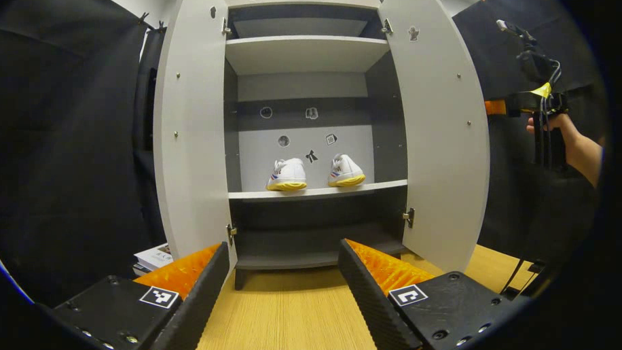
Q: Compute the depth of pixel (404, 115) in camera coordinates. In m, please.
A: 0.53 m.
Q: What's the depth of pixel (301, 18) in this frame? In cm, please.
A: 54 cm.
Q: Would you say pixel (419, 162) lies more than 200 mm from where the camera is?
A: Yep.
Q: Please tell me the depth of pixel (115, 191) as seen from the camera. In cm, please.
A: 68 cm.
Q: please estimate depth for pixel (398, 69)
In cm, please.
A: 49 cm.
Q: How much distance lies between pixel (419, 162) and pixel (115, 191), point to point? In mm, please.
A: 1159 mm.
